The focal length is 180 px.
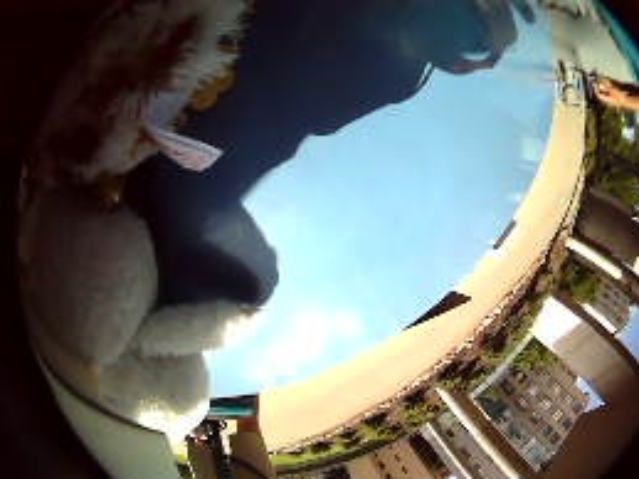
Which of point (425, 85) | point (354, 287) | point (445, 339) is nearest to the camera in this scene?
point (425, 85)

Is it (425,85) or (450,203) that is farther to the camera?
(450,203)

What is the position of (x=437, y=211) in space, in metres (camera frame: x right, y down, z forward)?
(0.083, -0.020, 0.113)

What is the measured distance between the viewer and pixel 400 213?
0.350 feet

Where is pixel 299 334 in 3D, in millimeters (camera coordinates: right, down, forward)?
(-17, 72, 134)

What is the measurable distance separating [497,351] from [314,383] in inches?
213.72

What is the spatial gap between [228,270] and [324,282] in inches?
2.23

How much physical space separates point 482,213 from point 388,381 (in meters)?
3.310

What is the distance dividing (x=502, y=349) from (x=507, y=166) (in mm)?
6565

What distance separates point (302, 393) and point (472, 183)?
99.00 inches

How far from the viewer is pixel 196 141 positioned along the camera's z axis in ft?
0.216

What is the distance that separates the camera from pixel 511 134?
0.097 metres

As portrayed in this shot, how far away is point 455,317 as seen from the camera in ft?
6.724

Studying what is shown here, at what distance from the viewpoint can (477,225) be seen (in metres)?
0.135

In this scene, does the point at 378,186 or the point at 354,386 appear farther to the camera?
the point at 354,386

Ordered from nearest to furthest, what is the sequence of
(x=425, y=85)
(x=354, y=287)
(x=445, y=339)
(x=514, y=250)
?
1. (x=425, y=85)
2. (x=354, y=287)
3. (x=514, y=250)
4. (x=445, y=339)

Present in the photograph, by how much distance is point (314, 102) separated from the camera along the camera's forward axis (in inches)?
2.73

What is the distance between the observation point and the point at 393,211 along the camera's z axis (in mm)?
105

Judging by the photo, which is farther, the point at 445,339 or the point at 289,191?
the point at 445,339

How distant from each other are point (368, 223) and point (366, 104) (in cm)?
6.3

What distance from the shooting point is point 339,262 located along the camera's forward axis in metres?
0.112

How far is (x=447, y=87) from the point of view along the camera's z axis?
7.3cm

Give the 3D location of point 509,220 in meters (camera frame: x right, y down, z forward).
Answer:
(0.227, -0.021, 0.152)
